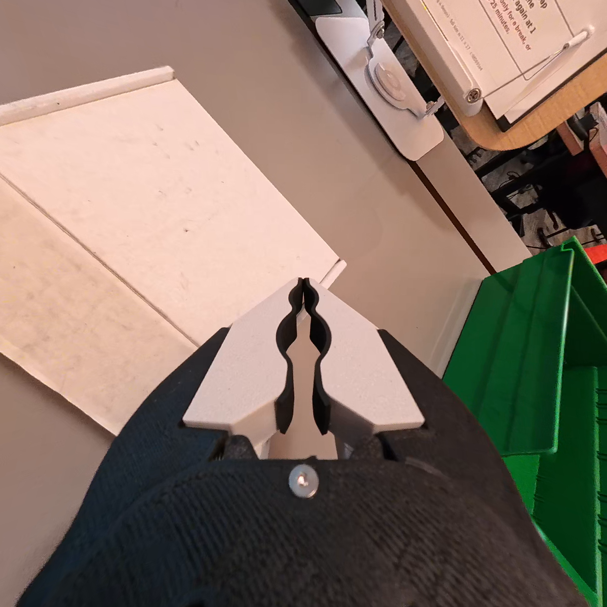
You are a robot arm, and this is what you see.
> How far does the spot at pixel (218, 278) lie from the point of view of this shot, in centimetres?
13.2 centimetres or so.
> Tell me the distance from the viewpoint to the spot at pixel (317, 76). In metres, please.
0.310 metres, roughly.
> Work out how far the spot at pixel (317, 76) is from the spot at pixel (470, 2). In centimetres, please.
They're about 15.6 centimetres apart.
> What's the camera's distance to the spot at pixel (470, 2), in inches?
It's 9.1 inches away.
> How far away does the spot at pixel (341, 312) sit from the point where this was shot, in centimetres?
10.3 centimetres or so.
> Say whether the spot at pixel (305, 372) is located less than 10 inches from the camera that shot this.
yes
